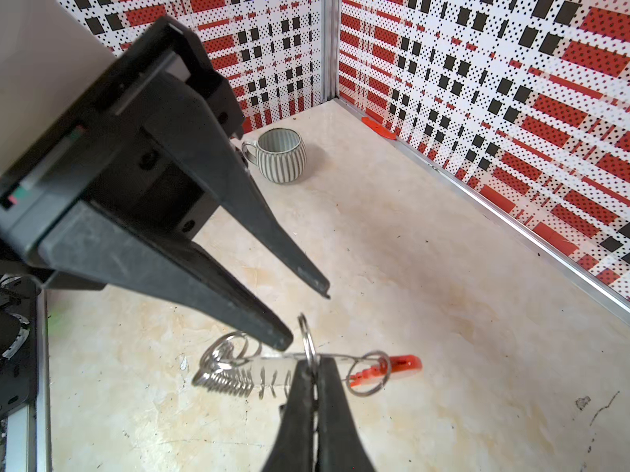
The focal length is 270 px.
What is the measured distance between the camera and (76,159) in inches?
3.16

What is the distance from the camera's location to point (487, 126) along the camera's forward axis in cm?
48.8

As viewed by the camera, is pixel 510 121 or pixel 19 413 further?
pixel 510 121

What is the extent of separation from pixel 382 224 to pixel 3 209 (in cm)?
46.2

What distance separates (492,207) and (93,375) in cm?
71.4

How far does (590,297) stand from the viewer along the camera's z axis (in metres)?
0.402

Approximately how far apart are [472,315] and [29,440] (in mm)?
585

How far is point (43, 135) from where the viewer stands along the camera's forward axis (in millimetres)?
84

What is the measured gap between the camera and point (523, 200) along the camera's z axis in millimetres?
499

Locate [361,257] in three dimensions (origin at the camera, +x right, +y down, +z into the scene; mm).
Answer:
(78, 33, 448)

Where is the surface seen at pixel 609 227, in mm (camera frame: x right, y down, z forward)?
(454, -12, 408)

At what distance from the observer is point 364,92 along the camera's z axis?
697mm

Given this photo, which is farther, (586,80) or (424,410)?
(586,80)

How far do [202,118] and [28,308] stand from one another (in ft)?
1.700

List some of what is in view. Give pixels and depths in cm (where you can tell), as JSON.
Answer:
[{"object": "red segment", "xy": [402, 365]}, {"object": "ribbed grey mug", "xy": [280, 155], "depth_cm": 48.7}, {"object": "small split ring", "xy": [307, 332]}]

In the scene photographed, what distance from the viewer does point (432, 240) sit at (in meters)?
0.464

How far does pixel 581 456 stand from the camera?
0.298m

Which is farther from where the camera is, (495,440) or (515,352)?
(515,352)
